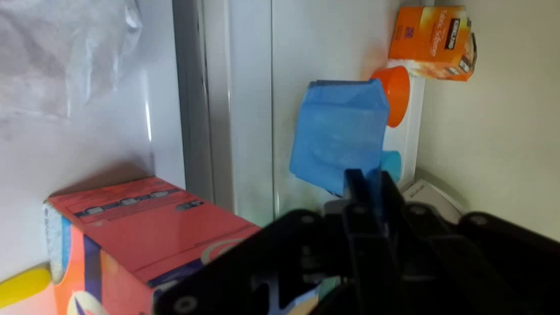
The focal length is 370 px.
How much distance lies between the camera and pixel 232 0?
424 millimetres

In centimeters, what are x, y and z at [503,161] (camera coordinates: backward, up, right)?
(-91.0, -1.1, 56.7)

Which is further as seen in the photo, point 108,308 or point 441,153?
point 441,153

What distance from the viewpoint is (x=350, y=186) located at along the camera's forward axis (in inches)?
5.92

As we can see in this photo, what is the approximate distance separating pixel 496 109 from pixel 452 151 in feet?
0.500

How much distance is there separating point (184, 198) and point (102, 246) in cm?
9.5

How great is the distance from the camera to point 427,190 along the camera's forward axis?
95.2cm

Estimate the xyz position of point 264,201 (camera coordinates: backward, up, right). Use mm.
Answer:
(-538, -63, -23)

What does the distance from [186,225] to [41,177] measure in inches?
5.36

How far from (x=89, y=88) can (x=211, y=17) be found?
16.9cm

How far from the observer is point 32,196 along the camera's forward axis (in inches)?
12.43

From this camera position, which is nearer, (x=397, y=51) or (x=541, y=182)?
(x=397, y=51)

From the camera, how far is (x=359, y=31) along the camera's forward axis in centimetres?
64.5

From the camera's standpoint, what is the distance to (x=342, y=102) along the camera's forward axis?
0.597ft

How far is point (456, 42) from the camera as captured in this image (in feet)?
2.162

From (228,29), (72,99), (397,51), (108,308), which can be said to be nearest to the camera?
(108,308)

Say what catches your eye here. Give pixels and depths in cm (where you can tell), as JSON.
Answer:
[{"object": "blue bowl", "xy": [392, 165]}, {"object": "softener", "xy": [428, 44], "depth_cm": 68.5}, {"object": "orange bowl", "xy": [397, 96], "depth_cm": 70.1}]

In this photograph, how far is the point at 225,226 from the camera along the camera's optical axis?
0.282 m
